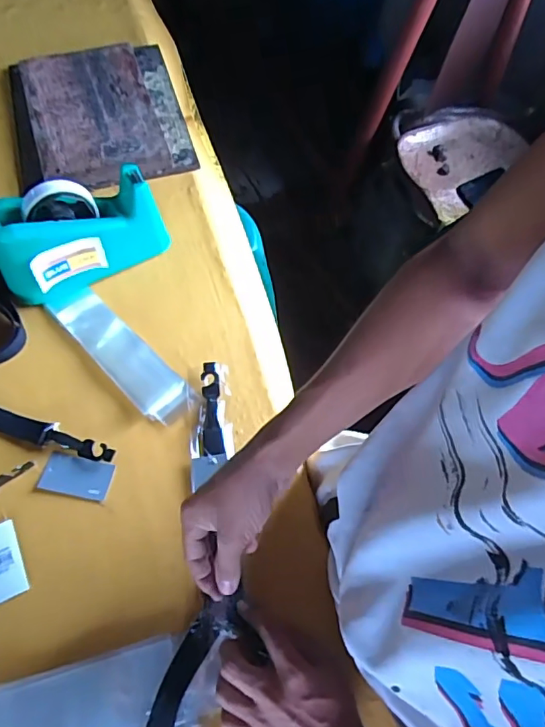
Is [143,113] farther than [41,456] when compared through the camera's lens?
Yes

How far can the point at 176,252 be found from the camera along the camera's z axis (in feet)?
2.192

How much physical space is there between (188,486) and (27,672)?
214 mm

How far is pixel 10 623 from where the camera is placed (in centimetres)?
47.0

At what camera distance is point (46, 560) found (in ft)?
1.645

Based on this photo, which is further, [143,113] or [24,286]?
[143,113]

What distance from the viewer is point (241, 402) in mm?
583

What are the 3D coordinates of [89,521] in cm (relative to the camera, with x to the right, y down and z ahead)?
(-18.9, 16.2, 52.0)

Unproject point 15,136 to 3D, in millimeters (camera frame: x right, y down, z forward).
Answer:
(-398, -351, 781)

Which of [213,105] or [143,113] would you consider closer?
[143,113]

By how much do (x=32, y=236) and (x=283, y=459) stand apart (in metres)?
0.378

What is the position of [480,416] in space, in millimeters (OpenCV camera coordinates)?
(111, 28, 268)

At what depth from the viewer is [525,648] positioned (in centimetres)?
22.5

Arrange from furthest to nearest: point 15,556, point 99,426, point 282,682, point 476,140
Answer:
point 476,140 → point 99,426 → point 15,556 → point 282,682

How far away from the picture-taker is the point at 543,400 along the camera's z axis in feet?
0.712

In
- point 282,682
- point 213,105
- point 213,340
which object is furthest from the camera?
point 213,105

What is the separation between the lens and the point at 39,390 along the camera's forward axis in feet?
1.879

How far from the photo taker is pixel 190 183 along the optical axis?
730 mm

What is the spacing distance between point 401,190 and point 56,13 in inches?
32.71

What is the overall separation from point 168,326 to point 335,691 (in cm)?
41.8

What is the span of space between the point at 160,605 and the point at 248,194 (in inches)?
59.81

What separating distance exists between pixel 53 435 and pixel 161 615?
0.219 metres

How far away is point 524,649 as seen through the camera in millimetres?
226
